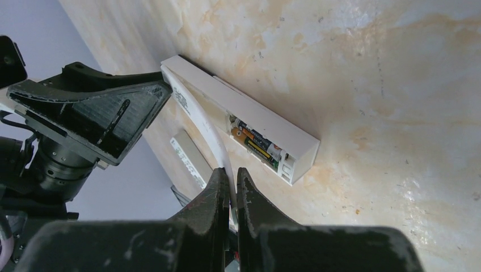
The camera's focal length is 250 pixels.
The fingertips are 0.048 m off the table.
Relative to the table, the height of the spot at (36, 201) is 0.182 m.
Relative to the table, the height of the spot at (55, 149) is 0.132 m.
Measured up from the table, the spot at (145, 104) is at 0.052 m.
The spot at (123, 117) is 0.071 m above the table.
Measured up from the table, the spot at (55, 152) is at 0.134 m.
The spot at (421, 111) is 0.000 m above the table.
